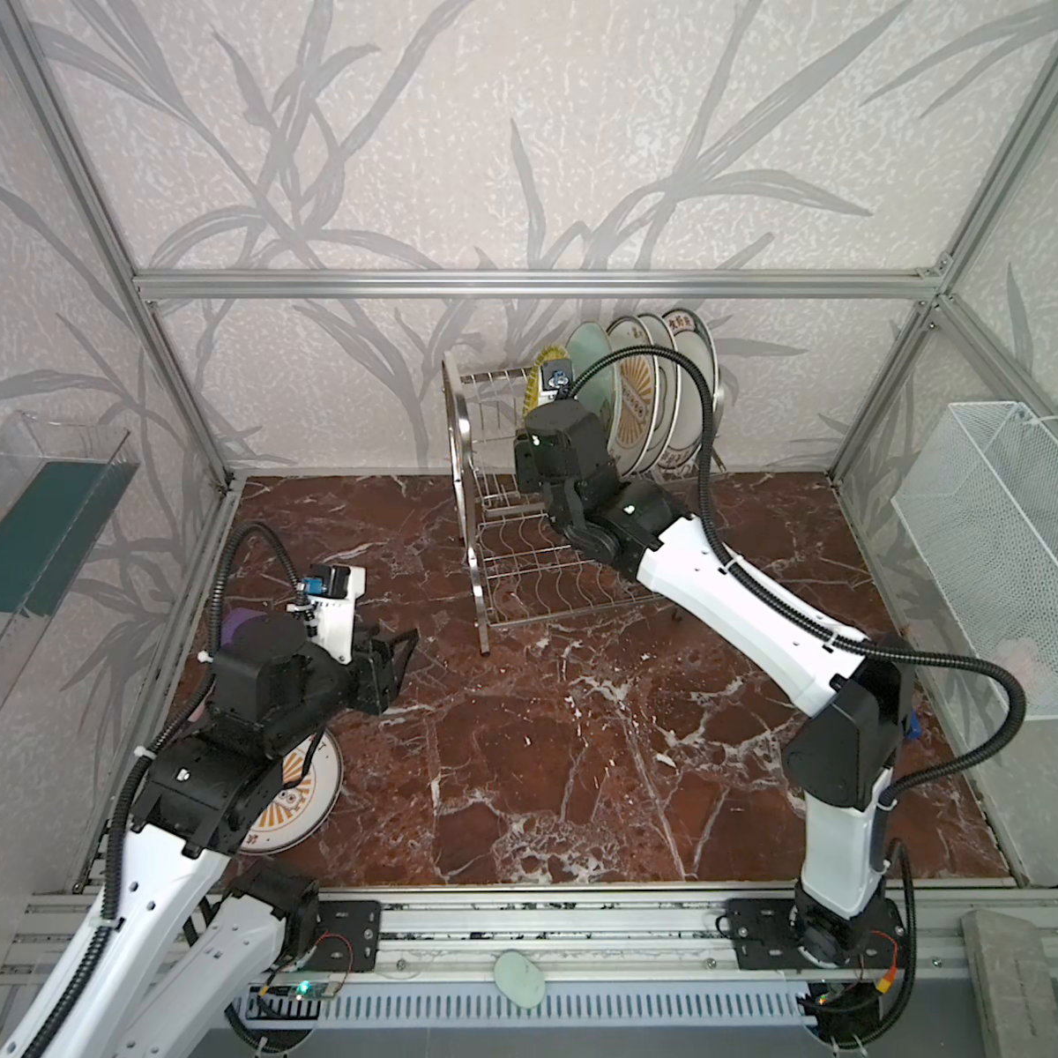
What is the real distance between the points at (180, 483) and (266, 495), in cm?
14.6
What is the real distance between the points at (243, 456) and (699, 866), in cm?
103.2
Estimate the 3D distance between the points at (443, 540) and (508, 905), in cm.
56.8
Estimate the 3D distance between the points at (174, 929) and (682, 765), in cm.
64.3
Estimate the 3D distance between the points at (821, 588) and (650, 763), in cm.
44.4
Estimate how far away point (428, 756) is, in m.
0.89
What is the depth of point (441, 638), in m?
1.01
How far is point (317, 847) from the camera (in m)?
0.82
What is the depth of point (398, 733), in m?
0.92
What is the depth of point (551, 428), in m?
0.58
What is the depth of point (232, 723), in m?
0.51
